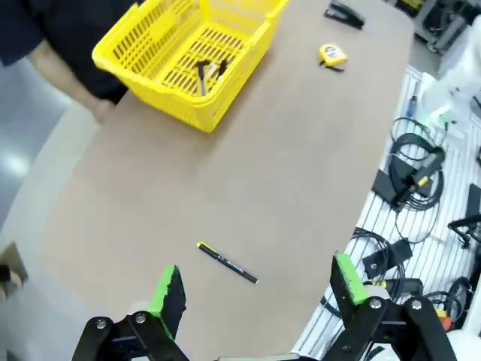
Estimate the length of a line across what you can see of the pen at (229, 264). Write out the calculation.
Physical span ~ 13.4 cm
Opposite edges: (197, 243), (256, 282)
Span in the image = sqrt((256 - 197)**2 + (282 - 243)**2) = 71 px
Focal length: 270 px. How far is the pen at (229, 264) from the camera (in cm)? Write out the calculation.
Distance from the camera = focal length * physical span / span in the image = 270 * 13.4 / 71 = 51.0 cm
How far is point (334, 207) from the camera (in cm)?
52.6
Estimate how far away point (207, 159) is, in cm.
55.2
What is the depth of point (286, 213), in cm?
52.4
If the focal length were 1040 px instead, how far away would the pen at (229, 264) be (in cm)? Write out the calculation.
Distance from the camera = focal length * physical span / span in the image = 1040 * 13.4 / 71 = 196.3 cm
